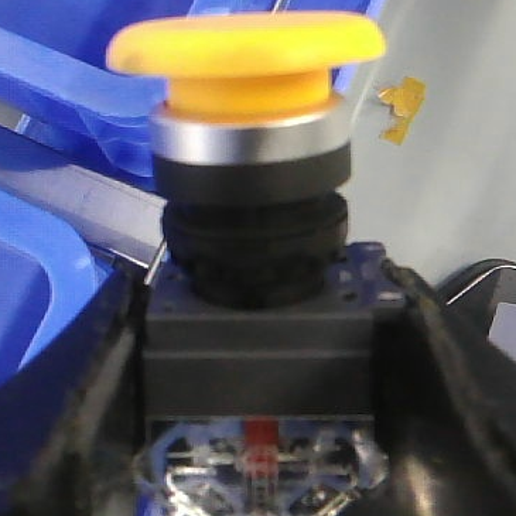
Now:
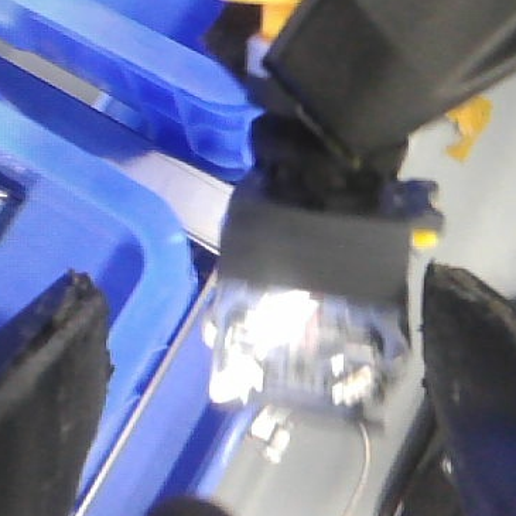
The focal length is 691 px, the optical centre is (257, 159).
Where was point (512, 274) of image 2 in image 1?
[455, 253]
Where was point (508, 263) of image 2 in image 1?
[452, 239]
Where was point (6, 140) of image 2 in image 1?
out of view
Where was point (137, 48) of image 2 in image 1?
[29, 67]
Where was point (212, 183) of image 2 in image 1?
[135, 193]
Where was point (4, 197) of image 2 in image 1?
out of view
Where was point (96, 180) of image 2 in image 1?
out of view
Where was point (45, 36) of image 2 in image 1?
out of view
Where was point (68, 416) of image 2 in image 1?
on the gripper
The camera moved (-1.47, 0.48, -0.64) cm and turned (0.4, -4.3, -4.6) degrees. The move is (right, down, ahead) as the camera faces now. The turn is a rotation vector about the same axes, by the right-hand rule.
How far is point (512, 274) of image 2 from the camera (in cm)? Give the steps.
Match in image 1: (455, 253)
Lens distortion: small
Without the rotation = (455, 253) rotated by (-0.4, 4.3, 4.6) degrees = (504, 278)
Disparity in x = 504 - 512 = -8 px, too small to triangulate
Depth by eye ≈ 116.1 cm
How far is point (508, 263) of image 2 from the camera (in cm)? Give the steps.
Match in image 1: (452, 239)
Lens distortion: small
Without the rotation = (452, 239) rotated by (-0.4, 4.3, 4.6) degrees = (502, 264)
Disparity in x = 502 - 508 = -6 px, too small to triangulate
Depth by eye ≈ 116.8 cm
